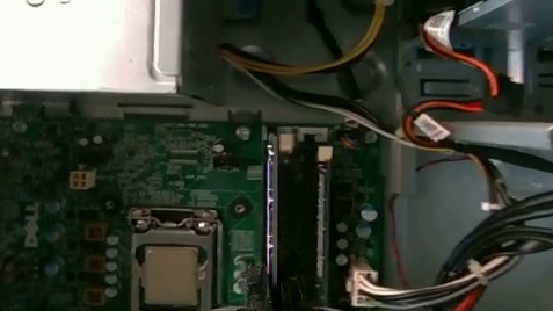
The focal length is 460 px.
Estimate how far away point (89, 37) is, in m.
0.126
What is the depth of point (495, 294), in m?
0.280
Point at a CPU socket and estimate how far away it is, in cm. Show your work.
Position in the image: (175, 243)
Edges: (132, 265), (220, 265)
Size in pixels = 220 - 132 = 88 px
True size ≈ 5.0 cm
Distance from the camera = focal length × true size / size in pixels = 460 × 5.0 / 88 = 26.1 cm
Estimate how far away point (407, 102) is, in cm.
26.8
